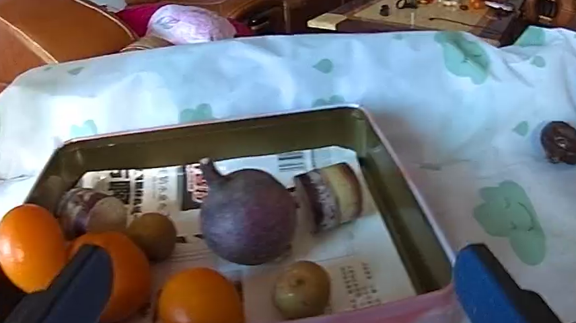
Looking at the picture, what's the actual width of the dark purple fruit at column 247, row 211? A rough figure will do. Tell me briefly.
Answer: Maybe 5 centimeters.
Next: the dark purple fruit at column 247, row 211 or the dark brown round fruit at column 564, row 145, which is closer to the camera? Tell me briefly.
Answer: It's the dark purple fruit.
